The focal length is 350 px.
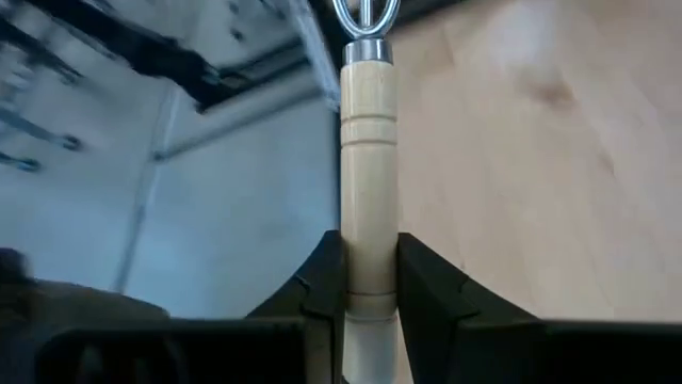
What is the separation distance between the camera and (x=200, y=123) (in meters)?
2.244

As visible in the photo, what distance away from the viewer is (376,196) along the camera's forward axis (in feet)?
0.319

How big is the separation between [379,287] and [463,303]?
0.115ft

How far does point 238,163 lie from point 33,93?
2513 mm

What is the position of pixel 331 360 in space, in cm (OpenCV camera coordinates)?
(-0.1, 3.1, 6.3)

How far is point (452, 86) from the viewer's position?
0.406m

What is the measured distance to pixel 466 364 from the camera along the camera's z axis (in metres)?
0.057

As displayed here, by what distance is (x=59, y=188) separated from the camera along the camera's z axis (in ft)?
8.967

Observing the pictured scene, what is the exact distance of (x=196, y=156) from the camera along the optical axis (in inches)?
82.58

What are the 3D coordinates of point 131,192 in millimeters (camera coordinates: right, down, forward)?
(-1359, 17, 2244)

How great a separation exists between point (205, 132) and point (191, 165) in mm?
238

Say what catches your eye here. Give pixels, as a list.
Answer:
- small wire rake (368, 160)

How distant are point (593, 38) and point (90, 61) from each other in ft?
14.243

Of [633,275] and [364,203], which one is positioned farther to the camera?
[633,275]

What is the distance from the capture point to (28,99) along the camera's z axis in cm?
298.0

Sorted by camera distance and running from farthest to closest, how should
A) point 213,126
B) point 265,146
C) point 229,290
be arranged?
point 213,126 → point 265,146 → point 229,290

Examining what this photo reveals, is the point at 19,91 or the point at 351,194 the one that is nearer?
the point at 351,194

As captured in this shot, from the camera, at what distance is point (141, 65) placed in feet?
1.681
